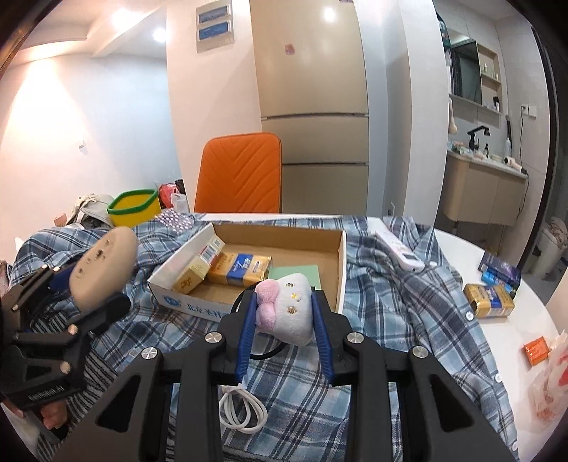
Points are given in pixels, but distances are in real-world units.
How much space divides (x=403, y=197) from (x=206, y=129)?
4.904 feet

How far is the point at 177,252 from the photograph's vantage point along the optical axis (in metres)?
0.306

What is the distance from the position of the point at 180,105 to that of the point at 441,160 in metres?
1.894

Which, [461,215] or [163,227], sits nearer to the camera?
[163,227]

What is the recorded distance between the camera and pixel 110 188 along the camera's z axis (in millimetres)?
2108

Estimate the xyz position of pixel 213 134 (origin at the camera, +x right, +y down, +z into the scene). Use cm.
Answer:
(-54.6, -82.4, 149.9)

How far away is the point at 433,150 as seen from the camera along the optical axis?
2.970 ft

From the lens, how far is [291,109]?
898mm

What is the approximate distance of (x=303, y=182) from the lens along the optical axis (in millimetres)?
1080

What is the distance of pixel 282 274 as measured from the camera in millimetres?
296

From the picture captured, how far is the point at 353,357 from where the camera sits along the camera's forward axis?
0.068m

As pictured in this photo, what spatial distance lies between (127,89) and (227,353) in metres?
3.509

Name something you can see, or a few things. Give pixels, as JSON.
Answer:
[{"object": "white-and-pink plush hair tie", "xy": [287, 310]}, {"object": "open cardboard box", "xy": [340, 270]}]

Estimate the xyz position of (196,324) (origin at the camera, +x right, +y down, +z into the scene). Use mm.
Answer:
(-109, 105, 243)

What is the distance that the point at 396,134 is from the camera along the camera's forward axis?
3.704 feet

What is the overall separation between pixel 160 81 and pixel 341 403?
12.987 feet

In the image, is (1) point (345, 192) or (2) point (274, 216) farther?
(1) point (345, 192)

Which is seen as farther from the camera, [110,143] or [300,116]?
[110,143]
